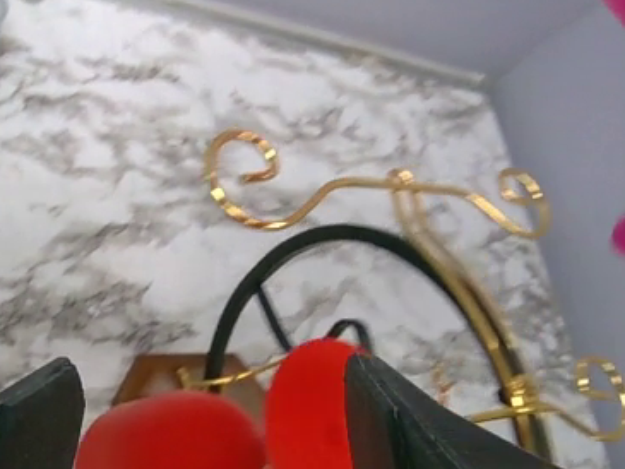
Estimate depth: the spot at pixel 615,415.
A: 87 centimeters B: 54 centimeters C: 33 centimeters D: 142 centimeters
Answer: A: 87 centimeters
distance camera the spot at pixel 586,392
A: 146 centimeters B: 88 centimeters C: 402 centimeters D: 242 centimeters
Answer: B: 88 centimeters
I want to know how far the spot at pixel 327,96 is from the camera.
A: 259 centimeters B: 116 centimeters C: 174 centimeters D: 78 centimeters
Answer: D: 78 centimeters
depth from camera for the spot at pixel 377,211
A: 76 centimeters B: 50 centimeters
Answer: A: 76 centimeters
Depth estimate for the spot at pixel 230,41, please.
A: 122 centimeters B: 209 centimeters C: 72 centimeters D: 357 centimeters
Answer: C: 72 centimeters
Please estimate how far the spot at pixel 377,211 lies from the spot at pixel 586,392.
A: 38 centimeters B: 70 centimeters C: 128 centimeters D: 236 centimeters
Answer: A: 38 centimeters
